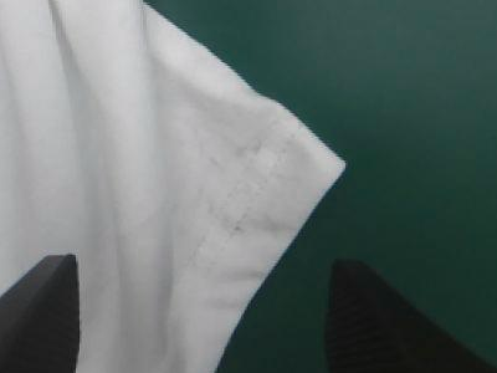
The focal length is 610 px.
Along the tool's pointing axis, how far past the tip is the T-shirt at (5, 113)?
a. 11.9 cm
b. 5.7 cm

b. 5.7 cm

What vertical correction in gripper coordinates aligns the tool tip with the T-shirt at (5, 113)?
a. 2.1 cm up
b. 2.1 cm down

a. 2.1 cm up

